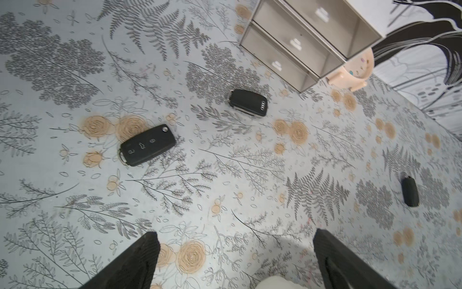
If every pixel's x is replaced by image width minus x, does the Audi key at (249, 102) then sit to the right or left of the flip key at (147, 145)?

Left

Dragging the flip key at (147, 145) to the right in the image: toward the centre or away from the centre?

Toward the centre

